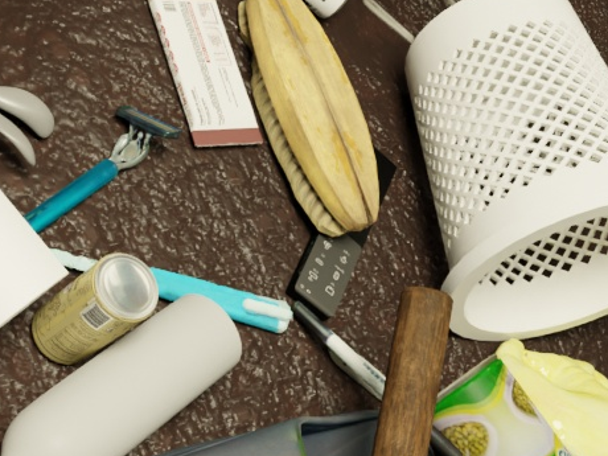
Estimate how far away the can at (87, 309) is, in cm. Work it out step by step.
Edge pixels: (41, 354), (149, 267)
True span across the line of sight ≈ 7.5 cm
Apparent span = √((149 − 41)² + (354 − 267)²) = 139 px
Focal length ≈ 1210 px
Depth = focal length × true span ÷ apparent span = 1210 × 7.5 ÷ 139 = 65.3 cm
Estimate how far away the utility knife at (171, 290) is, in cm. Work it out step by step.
Edge pixels: (56, 258), (291, 321)
True span across the line of sight ≈ 14.7 cm
Apparent span = √((291 − 56)² + (321 − 258)²) = 243 px
Depth = focal length × true span ÷ apparent span = 1210 × 14.7 ÷ 243 = 73.2 cm
